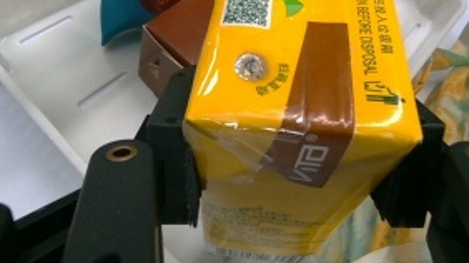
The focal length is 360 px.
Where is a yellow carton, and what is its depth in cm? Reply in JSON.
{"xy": [303, 125], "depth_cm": 6.4}
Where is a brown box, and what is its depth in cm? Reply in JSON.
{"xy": [173, 34], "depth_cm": 18.1}
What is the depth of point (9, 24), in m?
0.214
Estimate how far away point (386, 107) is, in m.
0.067
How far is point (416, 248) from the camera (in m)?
0.149
